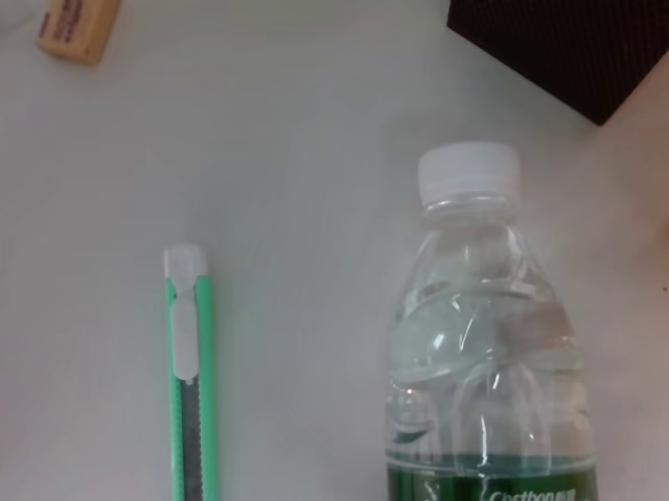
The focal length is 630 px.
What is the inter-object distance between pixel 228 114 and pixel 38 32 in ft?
0.28

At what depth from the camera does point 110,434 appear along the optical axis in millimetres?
226

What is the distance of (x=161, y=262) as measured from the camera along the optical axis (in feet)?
0.78

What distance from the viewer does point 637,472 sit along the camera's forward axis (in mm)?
213

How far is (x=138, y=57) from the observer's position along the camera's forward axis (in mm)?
252

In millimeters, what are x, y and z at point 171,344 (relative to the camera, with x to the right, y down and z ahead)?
(-59, 32, 220)

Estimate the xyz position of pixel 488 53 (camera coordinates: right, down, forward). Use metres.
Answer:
(0.056, -0.075, 0.242)

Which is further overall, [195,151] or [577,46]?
[195,151]

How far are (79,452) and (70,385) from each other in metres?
0.02

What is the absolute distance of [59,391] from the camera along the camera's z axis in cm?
23.0

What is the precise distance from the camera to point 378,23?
24.9 cm

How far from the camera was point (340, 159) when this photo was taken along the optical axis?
240mm

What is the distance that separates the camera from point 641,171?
232 millimetres

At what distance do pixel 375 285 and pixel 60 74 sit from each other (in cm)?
15.1

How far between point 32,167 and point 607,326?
0.22 m

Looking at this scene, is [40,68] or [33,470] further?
[40,68]

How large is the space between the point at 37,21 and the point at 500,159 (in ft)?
0.63

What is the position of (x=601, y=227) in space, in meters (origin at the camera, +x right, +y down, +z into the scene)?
(0.093, -0.009, 0.229)

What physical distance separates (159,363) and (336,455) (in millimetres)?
71

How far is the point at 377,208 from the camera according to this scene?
0.23m

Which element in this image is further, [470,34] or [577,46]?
[470,34]
